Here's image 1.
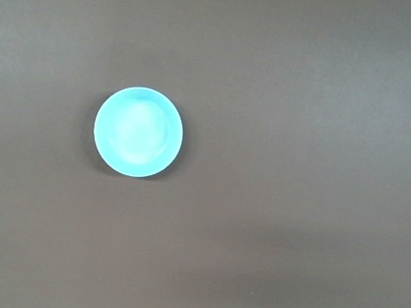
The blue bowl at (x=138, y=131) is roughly 12.1 centimeters across.
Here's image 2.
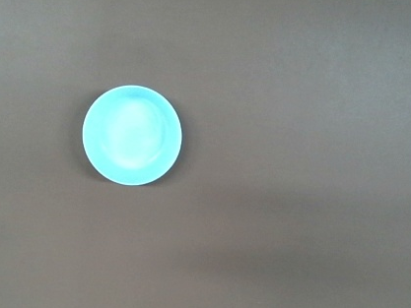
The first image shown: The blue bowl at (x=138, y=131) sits 55.5 centimeters from the camera.
